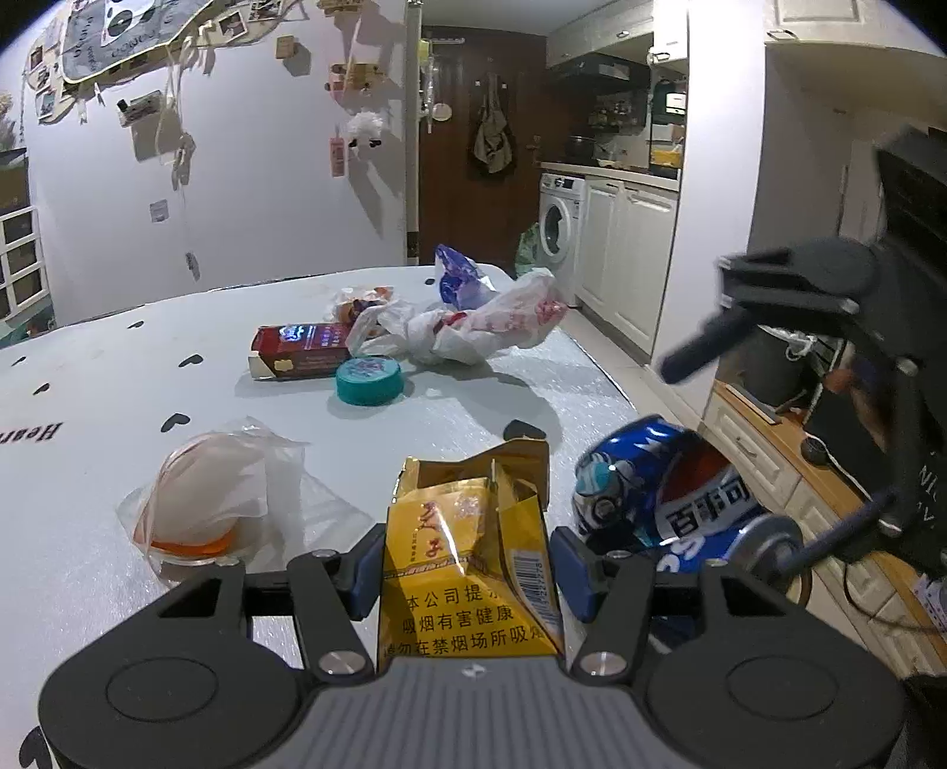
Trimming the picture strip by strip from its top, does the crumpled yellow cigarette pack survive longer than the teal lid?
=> yes
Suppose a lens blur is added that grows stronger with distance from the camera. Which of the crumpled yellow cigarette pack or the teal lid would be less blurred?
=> the crumpled yellow cigarette pack
